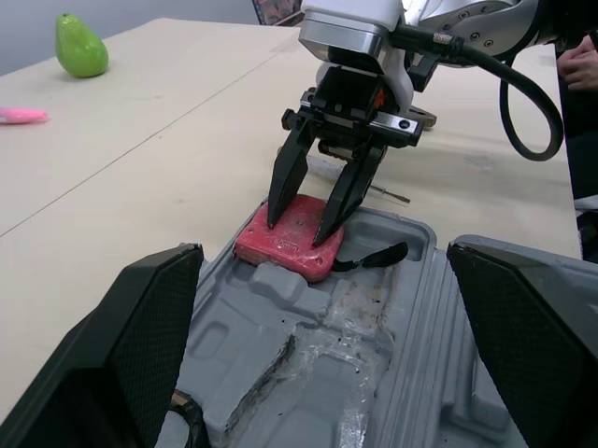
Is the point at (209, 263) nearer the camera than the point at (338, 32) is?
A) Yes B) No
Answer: B
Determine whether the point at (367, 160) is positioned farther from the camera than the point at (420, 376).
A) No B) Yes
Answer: B
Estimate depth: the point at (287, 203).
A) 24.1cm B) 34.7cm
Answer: A
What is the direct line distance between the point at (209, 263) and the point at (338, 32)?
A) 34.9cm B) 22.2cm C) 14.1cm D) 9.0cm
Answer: C
